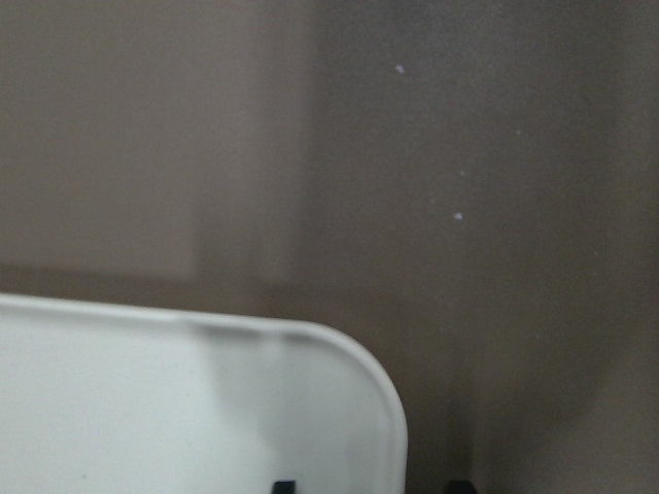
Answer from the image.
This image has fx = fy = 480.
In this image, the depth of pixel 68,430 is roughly 18.0cm.
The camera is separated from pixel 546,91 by 14.4cm.
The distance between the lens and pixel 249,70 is 16.1cm.
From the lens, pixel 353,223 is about 15.8cm away.
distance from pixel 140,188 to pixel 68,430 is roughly 9.6cm
